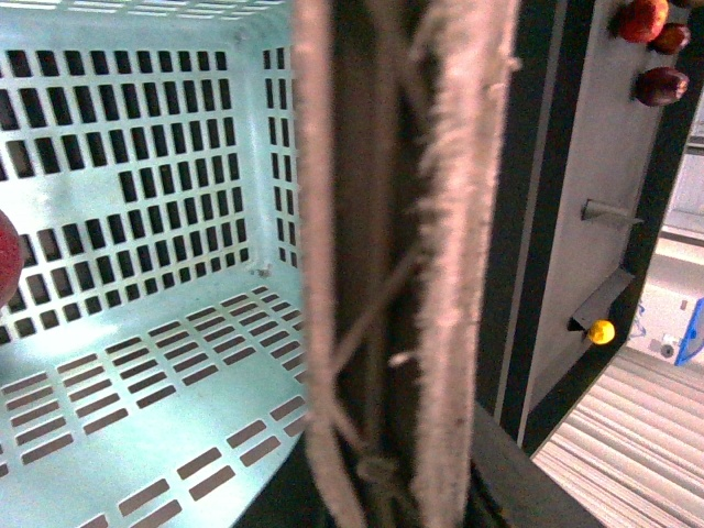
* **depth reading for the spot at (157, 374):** 0.304 metres
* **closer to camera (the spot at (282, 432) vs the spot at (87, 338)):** The spot at (282, 432)
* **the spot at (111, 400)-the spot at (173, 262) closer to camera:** The spot at (111, 400)
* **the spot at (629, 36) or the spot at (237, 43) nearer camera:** The spot at (237, 43)
